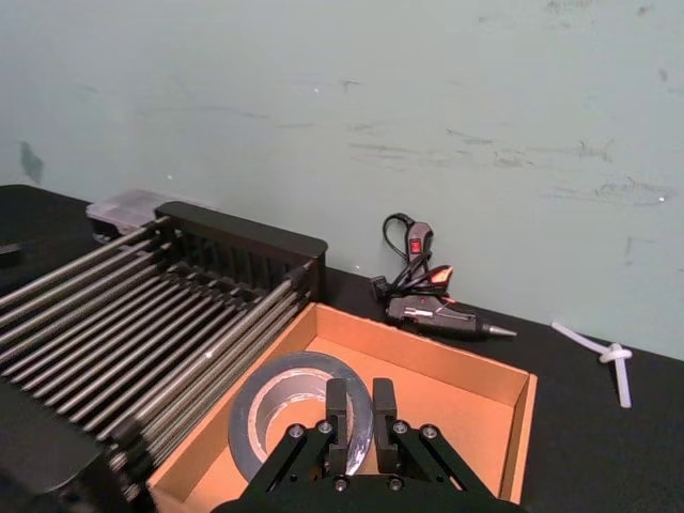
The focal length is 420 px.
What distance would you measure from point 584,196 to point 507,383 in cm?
17.0

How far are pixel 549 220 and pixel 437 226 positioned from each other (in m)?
0.104

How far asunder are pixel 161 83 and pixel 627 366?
1.945 ft

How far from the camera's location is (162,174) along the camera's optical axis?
59.4 cm

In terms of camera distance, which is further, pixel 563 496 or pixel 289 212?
pixel 289 212

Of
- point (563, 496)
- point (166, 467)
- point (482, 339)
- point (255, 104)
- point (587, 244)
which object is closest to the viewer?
point (166, 467)

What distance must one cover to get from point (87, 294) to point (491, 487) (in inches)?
15.35

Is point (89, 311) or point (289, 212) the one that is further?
point (289, 212)

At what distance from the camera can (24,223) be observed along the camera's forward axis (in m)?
0.634

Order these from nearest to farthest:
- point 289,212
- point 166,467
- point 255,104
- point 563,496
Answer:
point 166,467, point 563,496, point 255,104, point 289,212

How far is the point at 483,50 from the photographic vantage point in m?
0.335

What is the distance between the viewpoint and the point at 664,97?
0.296 m

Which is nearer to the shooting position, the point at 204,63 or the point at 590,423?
the point at 590,423

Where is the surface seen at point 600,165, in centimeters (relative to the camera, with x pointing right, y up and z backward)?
(20.5, 7.9, -33.6)

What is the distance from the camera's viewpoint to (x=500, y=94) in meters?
0.344

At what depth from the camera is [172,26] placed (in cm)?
46.8

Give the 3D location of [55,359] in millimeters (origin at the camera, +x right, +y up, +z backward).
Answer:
(-261, -87, -376)

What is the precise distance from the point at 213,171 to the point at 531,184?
15.01 inches

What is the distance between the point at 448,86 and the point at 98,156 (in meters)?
0.547

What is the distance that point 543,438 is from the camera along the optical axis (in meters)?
0.318

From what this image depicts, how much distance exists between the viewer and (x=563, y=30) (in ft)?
0.999

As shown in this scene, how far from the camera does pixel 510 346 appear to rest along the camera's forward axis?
0.404 m

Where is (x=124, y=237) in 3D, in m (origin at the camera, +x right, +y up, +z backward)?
(-0.227, 0.026, -0.432)
